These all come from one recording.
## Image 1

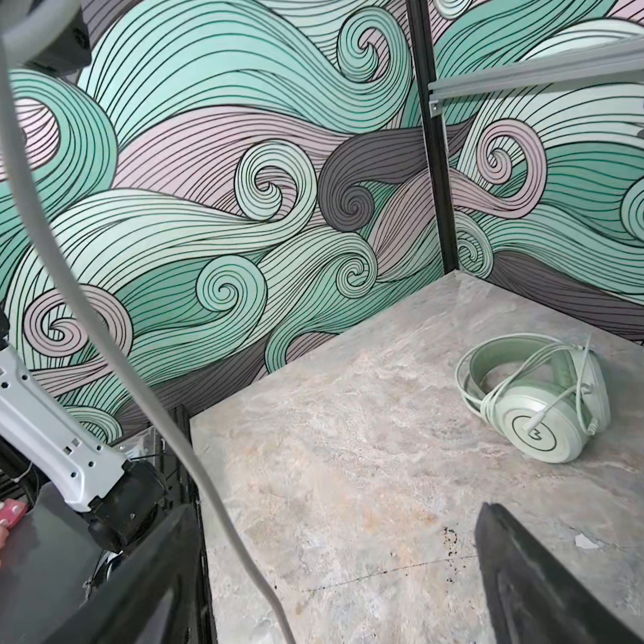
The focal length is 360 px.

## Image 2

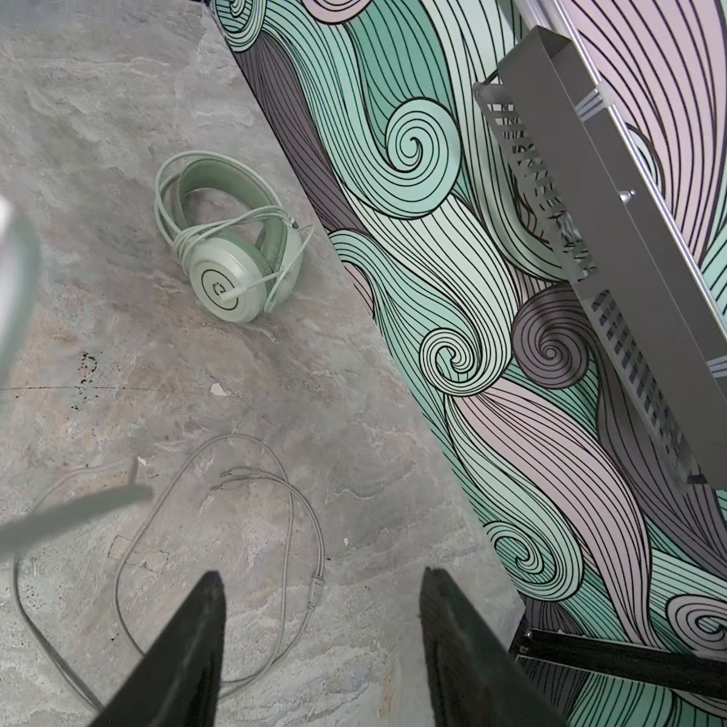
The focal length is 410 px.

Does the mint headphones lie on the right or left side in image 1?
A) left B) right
B
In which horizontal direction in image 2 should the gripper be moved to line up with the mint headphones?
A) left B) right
A
